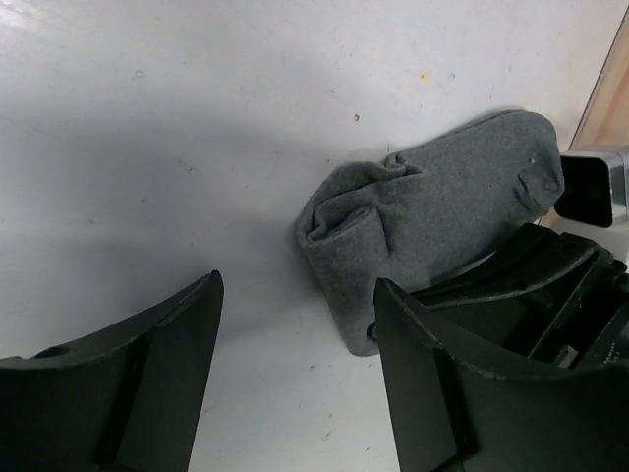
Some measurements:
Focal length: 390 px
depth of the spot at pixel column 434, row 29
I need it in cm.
Somewhere near 17.6cm.

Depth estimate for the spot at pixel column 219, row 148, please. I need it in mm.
Roughly 138mm from the viewpoint.

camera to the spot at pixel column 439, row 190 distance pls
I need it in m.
Maybe 0.206m.

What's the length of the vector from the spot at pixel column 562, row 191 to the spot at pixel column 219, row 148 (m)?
Roughly 0.213m in a straight line.

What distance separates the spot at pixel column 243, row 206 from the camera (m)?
I'd say 0.150m.

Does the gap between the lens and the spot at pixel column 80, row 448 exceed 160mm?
No.

